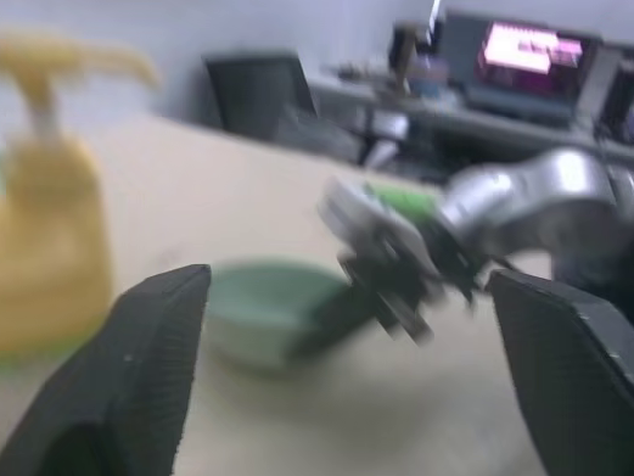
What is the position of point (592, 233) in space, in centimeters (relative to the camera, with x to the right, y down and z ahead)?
(19.0, -0.3, 32.9)

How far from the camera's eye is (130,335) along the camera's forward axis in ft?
0.221

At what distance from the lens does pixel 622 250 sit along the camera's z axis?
0.342 m

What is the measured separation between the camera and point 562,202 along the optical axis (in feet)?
1.023

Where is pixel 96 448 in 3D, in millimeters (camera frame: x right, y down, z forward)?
(-29, 27, 61)

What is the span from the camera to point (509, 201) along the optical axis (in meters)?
0.323

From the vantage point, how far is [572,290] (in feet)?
0.259

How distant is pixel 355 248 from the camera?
1.044ft

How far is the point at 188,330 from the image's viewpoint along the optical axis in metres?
0.085

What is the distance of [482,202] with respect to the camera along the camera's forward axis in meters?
0.322

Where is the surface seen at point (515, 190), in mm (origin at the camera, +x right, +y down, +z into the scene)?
(135, -32, 327)

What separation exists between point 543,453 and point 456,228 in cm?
25.3

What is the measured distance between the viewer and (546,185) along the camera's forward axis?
0.318 m

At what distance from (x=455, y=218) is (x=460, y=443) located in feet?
0.540
